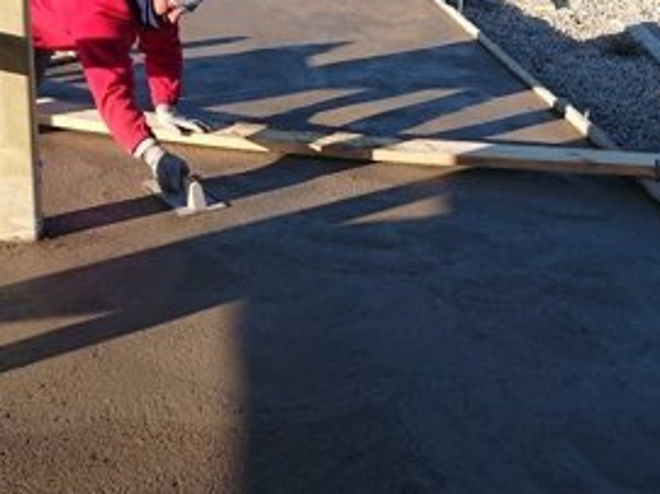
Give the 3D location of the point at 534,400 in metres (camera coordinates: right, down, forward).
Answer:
(0.66, 0.49, 3.41)

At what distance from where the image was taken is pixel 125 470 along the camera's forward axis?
3.07m

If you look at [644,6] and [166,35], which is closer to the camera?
[166,35]

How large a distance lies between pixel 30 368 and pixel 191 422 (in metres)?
0.60

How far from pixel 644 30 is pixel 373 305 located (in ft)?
21.9

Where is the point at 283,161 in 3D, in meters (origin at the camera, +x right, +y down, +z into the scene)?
(-0.22, -0.41, 5.08)

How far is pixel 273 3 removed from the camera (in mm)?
8099

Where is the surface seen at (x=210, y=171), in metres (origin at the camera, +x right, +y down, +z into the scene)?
(-0.54, -0.35, 4.95)

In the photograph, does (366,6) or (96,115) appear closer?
(96,115)

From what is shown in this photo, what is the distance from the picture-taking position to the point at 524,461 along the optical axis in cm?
314

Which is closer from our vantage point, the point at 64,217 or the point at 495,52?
the point at 64,217

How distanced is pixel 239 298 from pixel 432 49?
12.0 ft

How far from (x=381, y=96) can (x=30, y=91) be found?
2697 mm

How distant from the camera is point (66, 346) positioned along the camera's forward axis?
360 centimetres

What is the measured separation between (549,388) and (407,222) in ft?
4.12

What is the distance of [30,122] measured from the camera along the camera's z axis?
3.83 meters

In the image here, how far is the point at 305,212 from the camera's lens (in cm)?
457

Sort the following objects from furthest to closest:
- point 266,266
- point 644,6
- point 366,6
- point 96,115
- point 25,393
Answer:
point 644,6 → point 366,6 → point 96,115 → point 266,266 → point 25,393

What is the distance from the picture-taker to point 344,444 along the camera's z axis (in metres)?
3.17

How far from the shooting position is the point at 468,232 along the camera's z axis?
4472 millimetres

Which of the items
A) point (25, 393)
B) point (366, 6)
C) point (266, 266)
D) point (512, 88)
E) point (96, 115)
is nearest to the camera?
point (25, 393)

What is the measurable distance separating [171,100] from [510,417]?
8.47ft

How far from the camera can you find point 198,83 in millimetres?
6240
